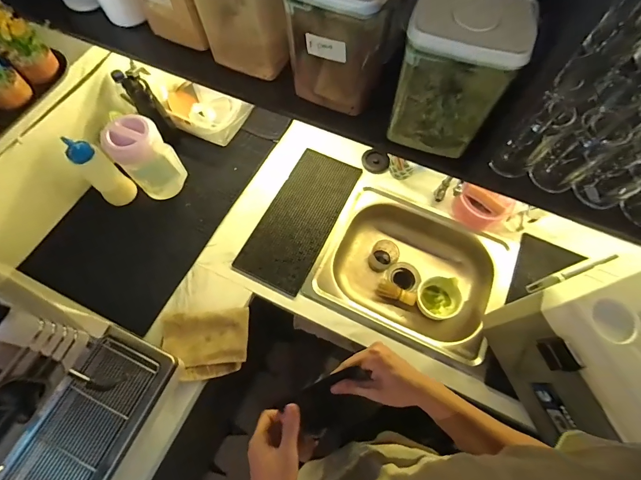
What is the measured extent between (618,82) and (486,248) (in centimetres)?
51.3

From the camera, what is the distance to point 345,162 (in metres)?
1.027

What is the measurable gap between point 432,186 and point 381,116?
0.424 meters

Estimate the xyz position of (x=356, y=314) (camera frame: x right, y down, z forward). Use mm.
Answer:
(92, 192, 844)

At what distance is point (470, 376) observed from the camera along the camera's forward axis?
77.4 centimetres

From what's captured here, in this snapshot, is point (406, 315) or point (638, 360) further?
point (406, 315)

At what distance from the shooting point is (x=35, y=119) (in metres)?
0.739

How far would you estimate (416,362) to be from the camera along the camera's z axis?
81.2 centimetres

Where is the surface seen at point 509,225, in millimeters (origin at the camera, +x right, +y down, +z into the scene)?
(538, -41, 932)

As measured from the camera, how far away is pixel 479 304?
91.8 centimetres

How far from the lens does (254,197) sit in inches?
38.26

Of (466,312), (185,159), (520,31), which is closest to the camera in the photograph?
(520,31)

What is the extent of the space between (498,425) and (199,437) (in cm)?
141.9

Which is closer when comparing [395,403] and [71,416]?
[395,403]

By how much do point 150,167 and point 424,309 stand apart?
82.5cm

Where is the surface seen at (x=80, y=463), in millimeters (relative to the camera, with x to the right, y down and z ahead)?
(-417, 388, 570)

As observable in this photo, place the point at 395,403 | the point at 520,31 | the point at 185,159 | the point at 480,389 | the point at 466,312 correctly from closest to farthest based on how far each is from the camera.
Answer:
the point at 520,31 → the point at 395,403 → the point at 480,389 → the point at 466,312 → the point at 185,159

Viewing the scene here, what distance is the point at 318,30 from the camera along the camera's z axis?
1.695ft

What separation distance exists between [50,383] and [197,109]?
84.5 centimetres

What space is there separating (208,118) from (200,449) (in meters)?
1.388

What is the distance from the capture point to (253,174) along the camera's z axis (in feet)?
3.298

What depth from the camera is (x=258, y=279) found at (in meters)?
0.867

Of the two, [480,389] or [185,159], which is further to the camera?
[185,159]
